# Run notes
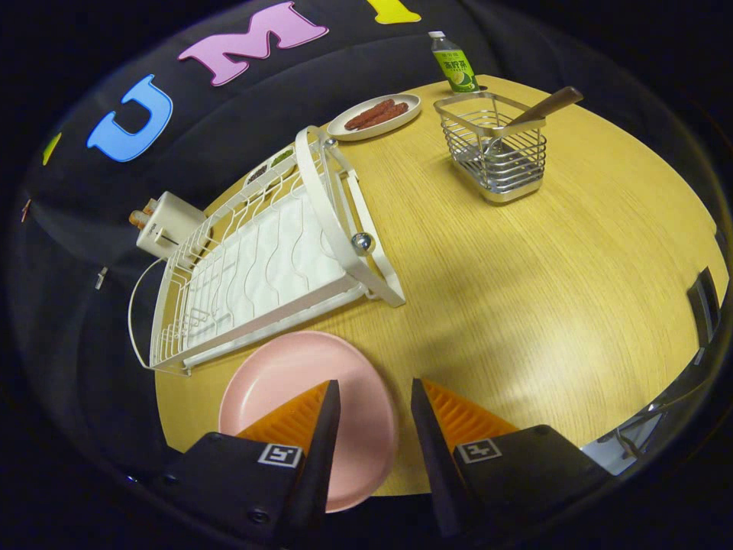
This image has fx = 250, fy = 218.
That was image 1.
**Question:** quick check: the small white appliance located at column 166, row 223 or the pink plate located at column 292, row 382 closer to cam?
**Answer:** the pink plate

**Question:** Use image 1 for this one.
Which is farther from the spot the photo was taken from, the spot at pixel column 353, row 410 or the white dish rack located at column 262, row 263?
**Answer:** the white dish rack located at column 262, row 263

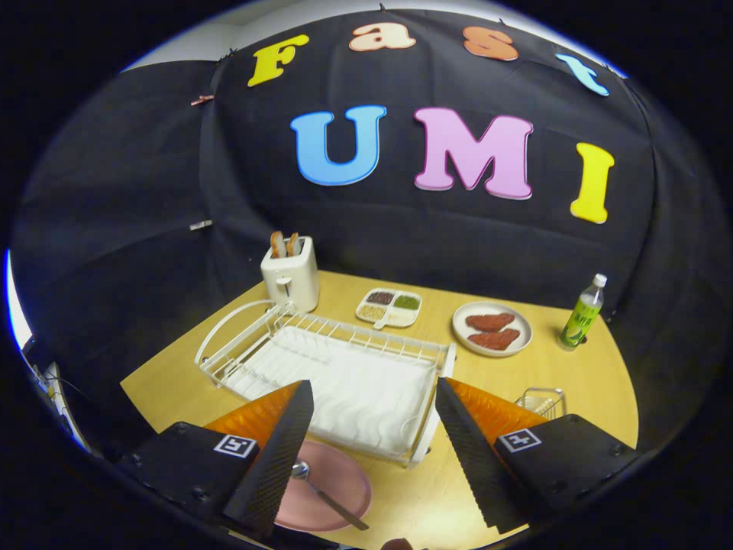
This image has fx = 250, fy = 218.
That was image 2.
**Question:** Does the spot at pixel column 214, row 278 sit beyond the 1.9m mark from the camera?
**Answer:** no

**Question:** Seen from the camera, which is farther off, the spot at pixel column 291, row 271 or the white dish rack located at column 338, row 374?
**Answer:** the spot at pixel column 291, row 271

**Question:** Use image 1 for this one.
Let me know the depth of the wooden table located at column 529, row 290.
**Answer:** 0.158m

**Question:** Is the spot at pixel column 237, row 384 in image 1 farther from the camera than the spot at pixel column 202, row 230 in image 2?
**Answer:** no

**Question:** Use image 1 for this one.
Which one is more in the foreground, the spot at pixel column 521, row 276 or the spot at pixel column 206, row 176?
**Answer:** the spot at pixel column 521, row 276

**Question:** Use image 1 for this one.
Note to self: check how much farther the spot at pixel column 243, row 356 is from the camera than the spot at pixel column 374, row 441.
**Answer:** 0.130m

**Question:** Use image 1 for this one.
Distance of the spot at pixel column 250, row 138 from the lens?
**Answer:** 0.565m

